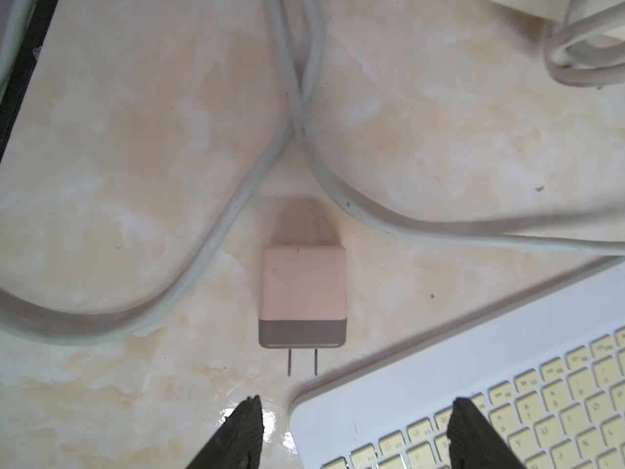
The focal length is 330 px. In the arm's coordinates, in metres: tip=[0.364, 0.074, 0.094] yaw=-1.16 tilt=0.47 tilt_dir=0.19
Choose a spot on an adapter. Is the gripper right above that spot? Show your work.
Adapter: at (302, 298)
Spot straight below the gripper: (337, 353)
Error right in the image ≈ -0.016 m
Error up in the image ≈ 0.023 m
Image right, in the arm's axes = (cos(yaw), sin(yaw)) = (cos(-1.16), sin(-1.16)) = (0.399, -0.917)
Image up, in the arm's axes = (-sin(yaw), cos(yaw)) = (0.917, 0.399)
Move = error right × image right + error up × image up = -0.016 × (0.399, -0.917) + 0.023 × (0.917, 0.399) = (0.015, 0.024) m
Target = tip + move = (0.364, 0.074) + (0.015, 0.024) = (0.379, 0.098) m
Distance to move = √(0.015² + 0.024²) = 0.028 m
Lined up (within 0.02 m)? 0.028 ≥ 0.02, so no
